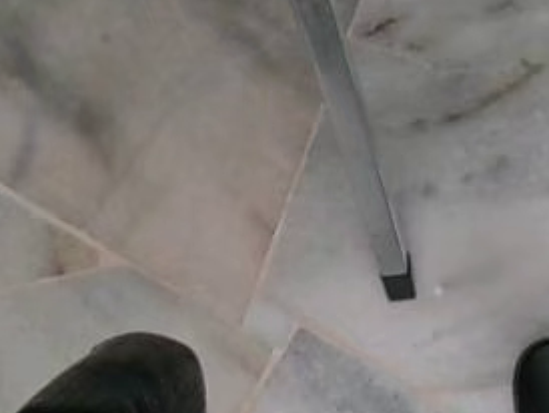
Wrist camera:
Q1. Which is the far one, the rack leg at x=331, y=77 or point x=399, y=311? Reply in plain English.
A1. Point x=399, y=311 is the farther one.

Q2. In this picture, how far from the camera is point x=107, y=257? Reply in plain English.
A2. Looks like 0.688 m.

Q3. Estimate how far from the lens point x=247, y=87 is. Reply in plain English.
A3. The depth is 0.664 m.

Q4. I'd like the distance from the camera to point x=21, y=361. Reply in plain English.
A4. Roughly 0.705 m from the viewpoint.

Q5. how far away is point x=399, y=311 from the rack leg at x=331, y=77
Reply in plain English.
A5. About 0.253 m.

Q6. Depth to point x=383, y=383, please. Reply in plain English.
A6. Maybe 0.625 m.

